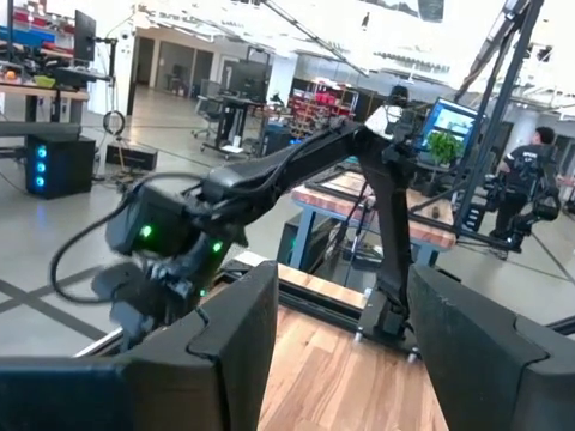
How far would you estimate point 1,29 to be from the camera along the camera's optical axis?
3674mm

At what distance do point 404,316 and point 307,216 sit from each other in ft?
3.797

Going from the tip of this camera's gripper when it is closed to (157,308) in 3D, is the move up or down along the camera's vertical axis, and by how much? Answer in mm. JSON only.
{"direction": "down", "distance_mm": 78}

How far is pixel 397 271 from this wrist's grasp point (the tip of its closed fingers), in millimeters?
610

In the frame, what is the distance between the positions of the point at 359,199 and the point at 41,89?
292.2 cm

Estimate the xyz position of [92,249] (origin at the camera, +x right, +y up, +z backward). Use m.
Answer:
(-1.320, -0.234, -2.694)

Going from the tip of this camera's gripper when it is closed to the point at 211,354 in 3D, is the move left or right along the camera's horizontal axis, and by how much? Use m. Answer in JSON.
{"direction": "left", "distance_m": 0.028}

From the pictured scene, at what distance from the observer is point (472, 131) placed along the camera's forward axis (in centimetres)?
247.0

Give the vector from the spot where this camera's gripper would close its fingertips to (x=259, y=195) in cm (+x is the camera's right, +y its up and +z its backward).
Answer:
(-4.7, 4.2, -33.7)

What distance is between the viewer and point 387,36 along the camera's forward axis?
4.802 meters

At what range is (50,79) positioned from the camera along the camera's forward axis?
348.4 centimetres

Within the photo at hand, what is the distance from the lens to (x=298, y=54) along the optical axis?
17.054 ft

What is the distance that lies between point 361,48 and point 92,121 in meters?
3.350

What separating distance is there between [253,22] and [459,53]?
2.682 meters

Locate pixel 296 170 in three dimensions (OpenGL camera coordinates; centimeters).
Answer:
(1.2, 5.5, -48.0)

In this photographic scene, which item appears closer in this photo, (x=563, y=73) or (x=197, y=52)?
(x=563, y=73)

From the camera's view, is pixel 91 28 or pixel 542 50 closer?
pixel 91 28

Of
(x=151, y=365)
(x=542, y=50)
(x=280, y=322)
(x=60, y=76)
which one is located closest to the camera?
(x=151, y=365)

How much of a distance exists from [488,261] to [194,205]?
4.409 meters

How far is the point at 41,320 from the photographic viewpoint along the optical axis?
74.89 inches

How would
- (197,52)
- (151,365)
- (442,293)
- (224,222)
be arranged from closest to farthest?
(151,365), (442,293), (224,222), (197,52)

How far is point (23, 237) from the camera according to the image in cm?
262.9

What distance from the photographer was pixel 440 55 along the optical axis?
4.676 m

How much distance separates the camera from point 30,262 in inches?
92.67

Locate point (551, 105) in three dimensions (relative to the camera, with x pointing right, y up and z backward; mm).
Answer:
(3131, 1299, -4404)

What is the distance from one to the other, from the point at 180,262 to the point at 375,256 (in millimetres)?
2487

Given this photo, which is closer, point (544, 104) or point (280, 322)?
point (280, 322)
